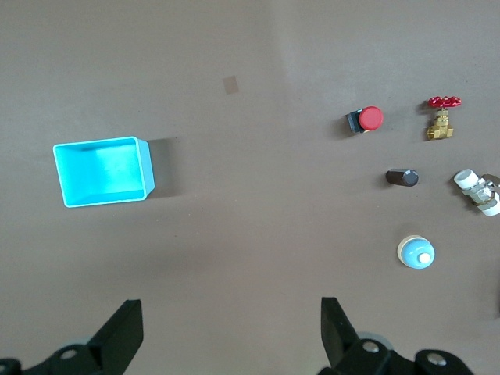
How much is the width of the red button?
Answer:
4.0 centimetres.
The blue bin is how far from the camera?
Answer:
57.5 centimetres.
The red button — depth?
Answer:
48.5 centimetres.
Compute the norm of the vector from the blue bin @ (105, 171) to the red button @ (370, 116).
Answer:
48.7 centimetres.
